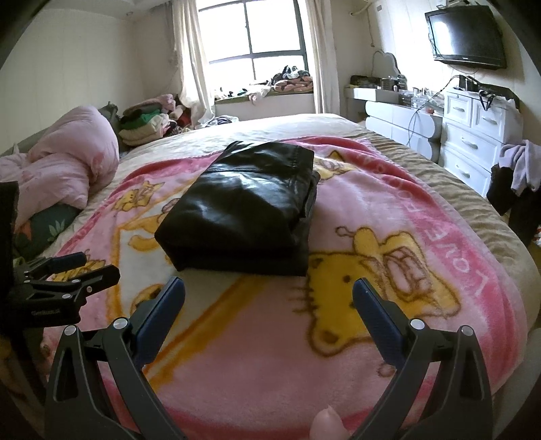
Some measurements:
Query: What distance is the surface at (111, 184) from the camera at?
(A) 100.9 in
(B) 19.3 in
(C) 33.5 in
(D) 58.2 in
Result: C
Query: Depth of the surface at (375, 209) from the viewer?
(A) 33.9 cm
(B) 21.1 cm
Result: A
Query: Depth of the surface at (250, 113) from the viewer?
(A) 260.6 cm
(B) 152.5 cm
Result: A
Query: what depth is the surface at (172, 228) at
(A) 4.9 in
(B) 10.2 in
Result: B
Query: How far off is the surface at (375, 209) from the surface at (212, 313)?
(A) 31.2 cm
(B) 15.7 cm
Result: A
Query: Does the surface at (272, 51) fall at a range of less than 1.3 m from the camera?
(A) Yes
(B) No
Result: B
